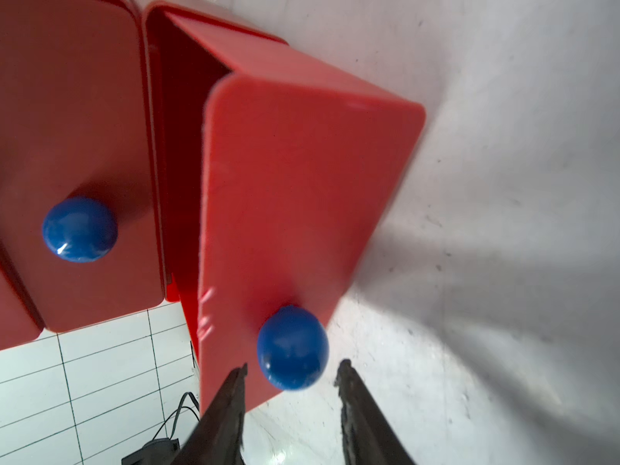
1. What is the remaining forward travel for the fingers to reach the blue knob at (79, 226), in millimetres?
49 mm
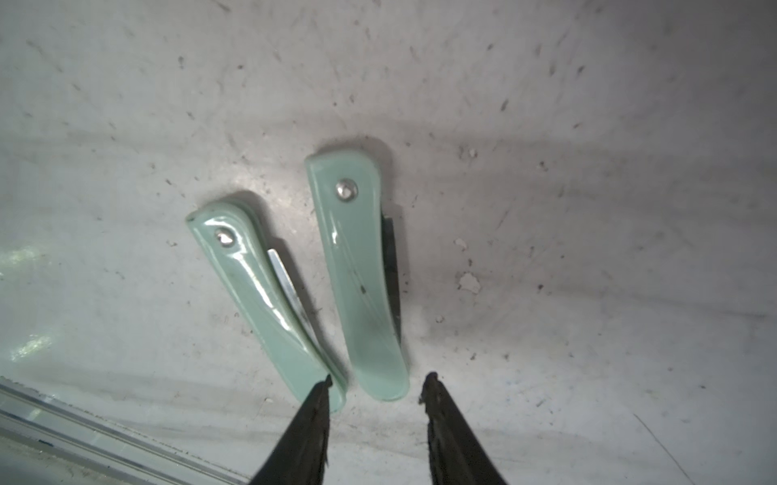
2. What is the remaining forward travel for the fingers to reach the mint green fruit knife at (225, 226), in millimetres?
21 mm
